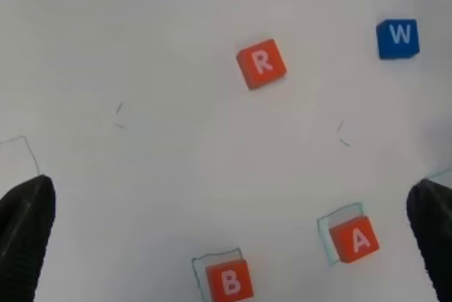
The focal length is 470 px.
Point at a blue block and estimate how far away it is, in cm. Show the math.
Position in the image: (398, 35)
Opposite edges: (378, 39), (419, 39)
Apparent size = 419 - 378 = 41 px
Actual size ≈ 3.5 cm
Depth = focal length * actual size / apparent size = 470 * 3.5 / 41 = 40.1 cm
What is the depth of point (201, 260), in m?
0.369
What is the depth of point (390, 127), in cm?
40.7
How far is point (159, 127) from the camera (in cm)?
36.8
